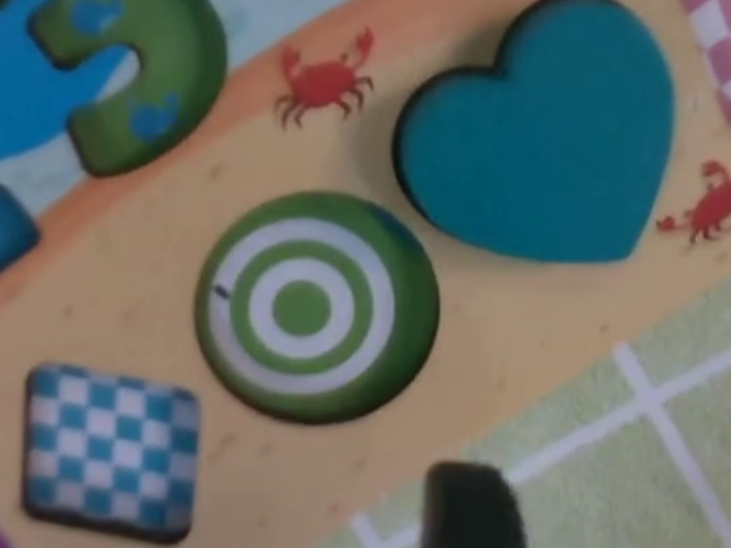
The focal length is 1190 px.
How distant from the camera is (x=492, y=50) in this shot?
16.7 cm

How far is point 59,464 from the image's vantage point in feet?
0.59

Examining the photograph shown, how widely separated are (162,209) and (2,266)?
0.082 feet

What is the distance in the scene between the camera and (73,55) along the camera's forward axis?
0.17 meters

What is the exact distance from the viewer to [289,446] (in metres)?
0.18

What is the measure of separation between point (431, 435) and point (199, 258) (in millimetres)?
45

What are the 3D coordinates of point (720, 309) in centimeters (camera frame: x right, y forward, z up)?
(5.2, 17.9, -0.5)

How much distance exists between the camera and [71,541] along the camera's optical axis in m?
0.18

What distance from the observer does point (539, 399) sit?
7.15 inches

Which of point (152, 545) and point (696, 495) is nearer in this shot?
point (696, 495)

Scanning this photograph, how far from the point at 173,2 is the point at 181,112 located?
0.049ft

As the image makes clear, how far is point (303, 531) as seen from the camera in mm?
186

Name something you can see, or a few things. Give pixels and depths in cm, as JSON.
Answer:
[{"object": "heart", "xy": [535, 136], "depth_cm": 16.8}]

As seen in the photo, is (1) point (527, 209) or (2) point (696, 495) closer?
(2) point (696, 495)

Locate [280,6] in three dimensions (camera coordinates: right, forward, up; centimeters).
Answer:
(-1.2, 16.4, 3.7)

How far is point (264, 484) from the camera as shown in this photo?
183 mm

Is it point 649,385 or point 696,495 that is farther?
point 649,385

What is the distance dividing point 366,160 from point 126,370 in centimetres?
4.8
